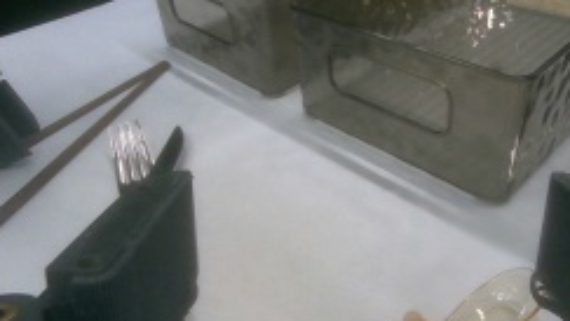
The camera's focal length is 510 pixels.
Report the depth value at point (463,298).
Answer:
I'd say 8.6 in.
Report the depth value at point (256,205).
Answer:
I'd say 11.2 in.
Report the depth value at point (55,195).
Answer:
I'd say 12.2 in.
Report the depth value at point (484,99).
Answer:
I'd say 9.1 in.
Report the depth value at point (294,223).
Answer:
I'd say 10.5 in.
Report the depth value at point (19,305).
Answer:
I'd say 2.6 in.
